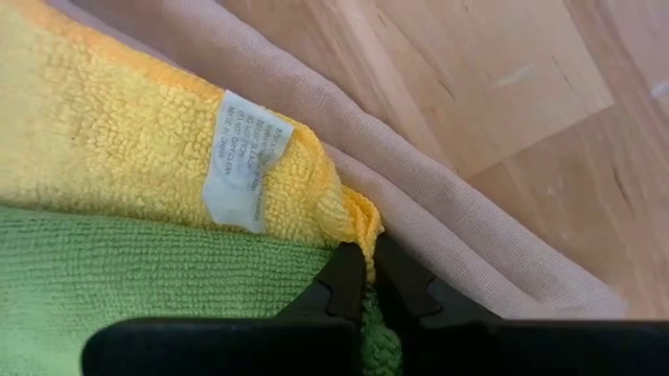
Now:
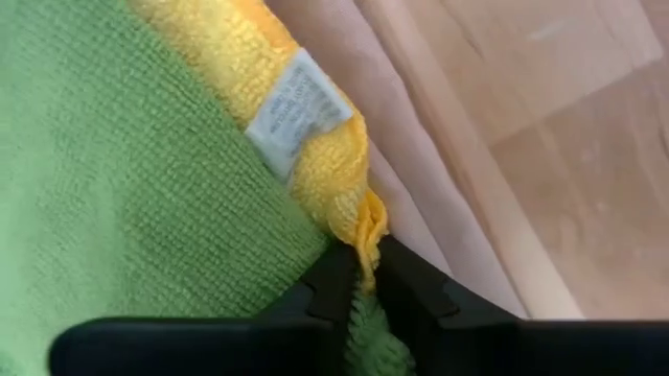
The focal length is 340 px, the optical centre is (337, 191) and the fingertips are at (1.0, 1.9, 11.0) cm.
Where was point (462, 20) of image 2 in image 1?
[436, 65]
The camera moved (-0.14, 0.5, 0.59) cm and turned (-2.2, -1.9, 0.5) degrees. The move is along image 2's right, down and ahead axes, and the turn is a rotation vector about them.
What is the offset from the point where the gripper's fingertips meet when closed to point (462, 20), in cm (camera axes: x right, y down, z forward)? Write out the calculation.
In image 1: (436, 65)
Lens distortion: small
With the camera's turn undone = (436, 65) rotated by (2.2, 1.9, -0.5) degrees = (449, 48)
Parallax in y = 48 − 20 = 28 px
Pixels from centre = 48 − 191 = -143 px
Depth = (focal length × move down − pixels from centre × move ahead) / parallax = (340 × 0.5 − (-143) × 0.59) / 28 = (170 − (-84.37)) / 28 = 254.37 / 28 = 9.1 cm
Right of the camera = (x − centre x) × depth / focal length = (462 − 337) × 9.1 / 340 = 3.3 cm
Down from the camera = (y − centre y) × depth / focal length = (20 − 191) × 9.1 / 340 = -4.6 cm
From the fingertips = (right, down, depth) − fingertips = (3.3, -4.6, 9.1) − (1.0, 1.9, 11.0) = (2.3, -6.5, -1.9) cm
Between the fingers? no
